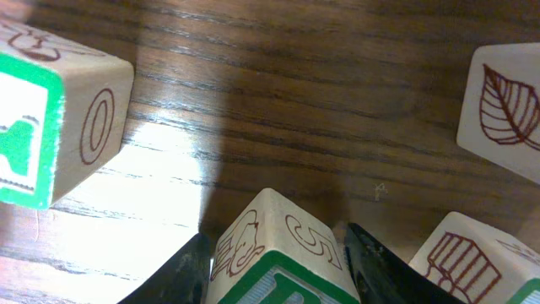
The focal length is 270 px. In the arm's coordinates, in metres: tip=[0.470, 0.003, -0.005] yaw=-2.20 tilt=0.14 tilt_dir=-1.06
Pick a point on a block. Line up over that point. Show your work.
Block: pixel (280, 265)
Where the gripper would land: (266, 245)
Error right in the image ≈ 0.002 m
Error up in the image ≈ 0.013 m (measured in the arm's xy plane; from this camera angle, the point appears below the landing spot)
Image right, in the arm's axes = (cos(yaw), sin(yaw)) = (cos(-2.20), sin(-2.20)) = (-0.589, -0.808)
Image up, in the arm's axes = (-sin(yaw), cos(yaw)) = (0.808, -0.589)
Move = error right × image right + error up × image up = 0.002 × (-0.589, -0.808) + 0.013 × (0.808, -0.589) = (0.009, -0.009) m
Target = tip + move = (0.470, 0.003) + (0.009, -0.009) = (0.479, -0.006) m
Length of the move = √(0.009² + (-0.009)²) = 0.013 m
Lined up before moving (within 0.02 m)? 0.013 < 0.02, so yes
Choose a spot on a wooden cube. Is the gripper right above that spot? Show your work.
Wooden cube: pixel (471, 257)
Where the gripper would land: (266, 245)
Error right in the image ≈ 0.061 m
Error up in the image ≈ 0.006 m (measured in the arm's xy plane; from this camera angle, the point appears below the landing spot)
Image right, in the arm's axes = (cos(yaw), sin(yaw)) = (cos(-2.20), sin(-2.20)) = (-0.589, -0.808)
Image up, in the arm's axes = (-sin(yaw), cos(yaw)) = (0.808, -0.589)
Move = error right × image right + error up × image up = 0.061 × (-0.589, -0.808) + 0.006 × (0.808, -0.589) = (-0.031, -0.053) m
Target = tip + move = (0.470, 0.003) + (-0.031, -0.053) = (0.439, -0.050) m
Length of the move = √((-0.031)² + (-0.053)²) = 0.061 m
Lined up (within 0.02 m)? 0.061 ≥ 0.02, so no
